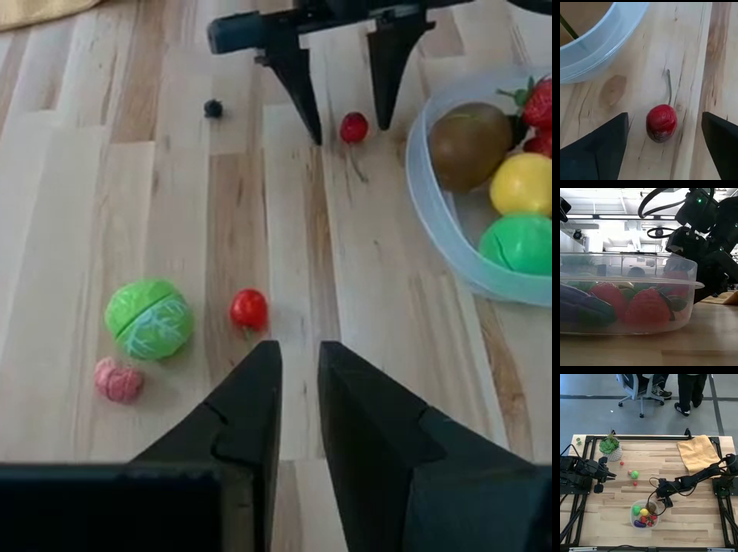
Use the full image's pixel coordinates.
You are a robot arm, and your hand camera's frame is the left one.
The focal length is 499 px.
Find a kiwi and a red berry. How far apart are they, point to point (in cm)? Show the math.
Kiwi: at (472, 141), depth ~ 31.4 cm
Red berry: at (247, 309), depth ~ 30.1 cm
Difference in the image plane ~ 17.7 cm
Depth difference = 31.4 - 30.1 = 1.3 cm
Total distance = sqrt(difference in the image plane**2 + depth difference**2) = sqrt(17.7**2 + 1.3**2) = 17.7 cm
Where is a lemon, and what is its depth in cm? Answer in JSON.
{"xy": [529, 181], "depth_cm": 30.9}
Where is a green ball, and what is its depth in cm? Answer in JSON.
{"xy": [146, 319], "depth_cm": 27.9}
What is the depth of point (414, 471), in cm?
5.9
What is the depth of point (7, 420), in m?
0.295
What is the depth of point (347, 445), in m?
0.084
